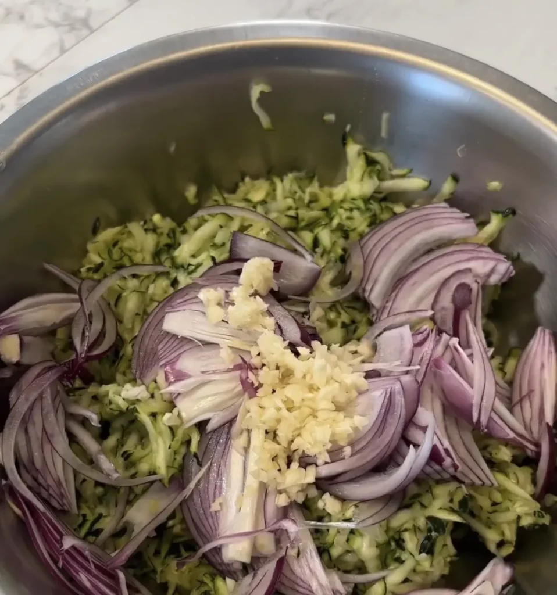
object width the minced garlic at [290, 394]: 4.8 centimetres.
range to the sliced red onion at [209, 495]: 36.8 centimetres.
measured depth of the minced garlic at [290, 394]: 35.9 centimetres.
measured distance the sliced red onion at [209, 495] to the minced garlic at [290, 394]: 5.2 centimetres.
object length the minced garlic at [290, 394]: 10.1 centimetres.
